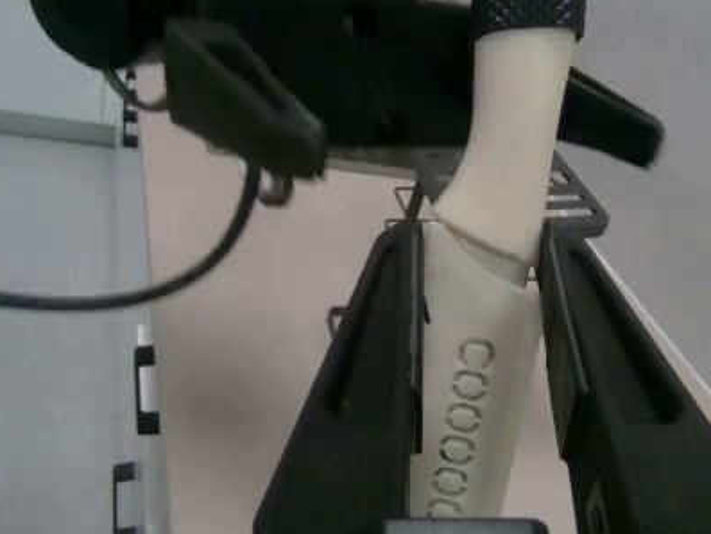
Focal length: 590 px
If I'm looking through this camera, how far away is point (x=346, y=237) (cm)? 71.3 cm
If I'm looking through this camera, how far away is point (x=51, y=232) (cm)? 169.3 cm
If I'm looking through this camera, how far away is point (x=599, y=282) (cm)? 9.9 cm
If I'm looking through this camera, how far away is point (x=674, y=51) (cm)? 70.3 cm
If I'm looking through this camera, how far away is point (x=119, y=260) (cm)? 166.0 cm
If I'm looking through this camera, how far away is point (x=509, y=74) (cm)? 10.7 cm
